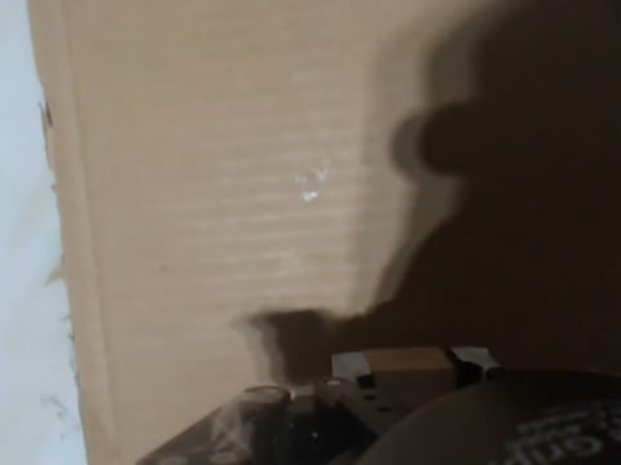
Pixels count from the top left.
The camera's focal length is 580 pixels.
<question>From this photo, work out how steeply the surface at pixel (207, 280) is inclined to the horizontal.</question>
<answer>~1 degree.</answer>
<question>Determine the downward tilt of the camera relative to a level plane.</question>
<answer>~85 degrees.</answer>
